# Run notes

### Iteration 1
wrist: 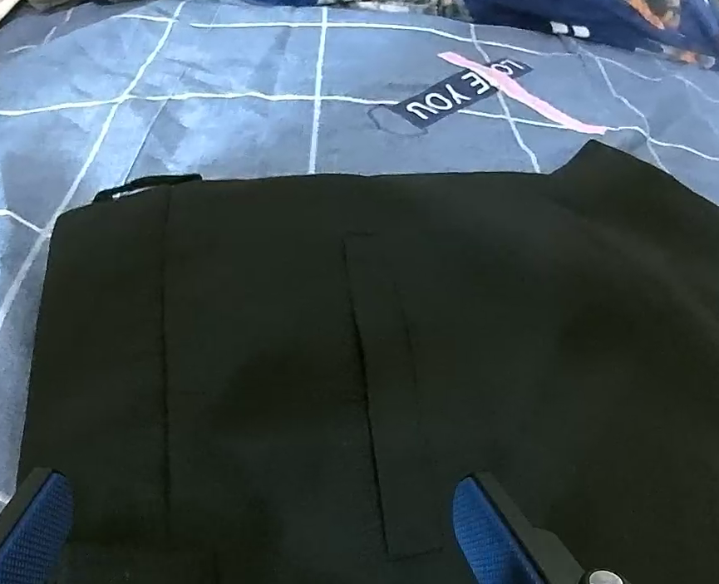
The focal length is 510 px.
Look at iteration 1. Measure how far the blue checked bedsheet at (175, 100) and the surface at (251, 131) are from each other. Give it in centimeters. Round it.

about 6 centimetres

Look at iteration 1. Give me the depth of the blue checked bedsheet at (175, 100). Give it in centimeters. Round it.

about 29 centimetres


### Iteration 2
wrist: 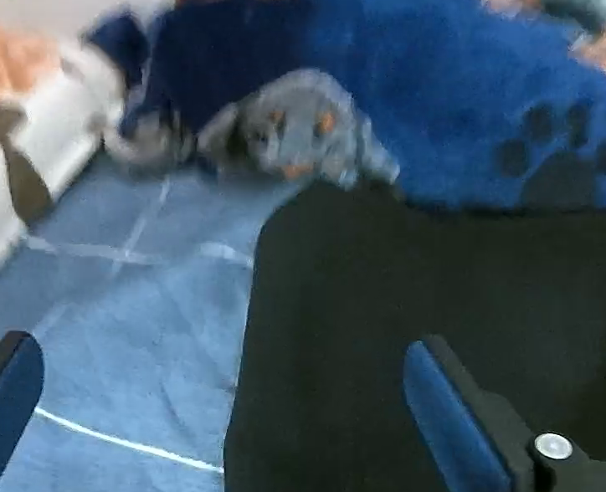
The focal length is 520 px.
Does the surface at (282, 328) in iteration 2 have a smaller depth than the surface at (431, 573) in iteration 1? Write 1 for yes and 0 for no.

0

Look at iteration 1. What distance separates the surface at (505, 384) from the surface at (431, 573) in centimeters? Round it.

about 7 centimetres

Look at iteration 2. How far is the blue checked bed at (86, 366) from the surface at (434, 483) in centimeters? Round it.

about 17 centimetres

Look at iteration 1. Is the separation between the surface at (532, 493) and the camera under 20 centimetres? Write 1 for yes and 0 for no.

1

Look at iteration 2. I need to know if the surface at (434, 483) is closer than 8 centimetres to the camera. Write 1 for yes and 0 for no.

0

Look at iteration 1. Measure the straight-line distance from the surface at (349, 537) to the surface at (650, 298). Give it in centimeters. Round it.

about 17 centimetres

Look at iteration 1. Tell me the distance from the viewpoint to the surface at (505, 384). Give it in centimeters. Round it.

about 17 centimetres

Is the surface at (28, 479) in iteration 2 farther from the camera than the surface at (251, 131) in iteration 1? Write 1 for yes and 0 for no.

0

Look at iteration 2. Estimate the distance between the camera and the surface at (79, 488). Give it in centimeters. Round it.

about 19 centimetres

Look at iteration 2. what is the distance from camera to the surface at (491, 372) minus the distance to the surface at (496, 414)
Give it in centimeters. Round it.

about 12 centimetres

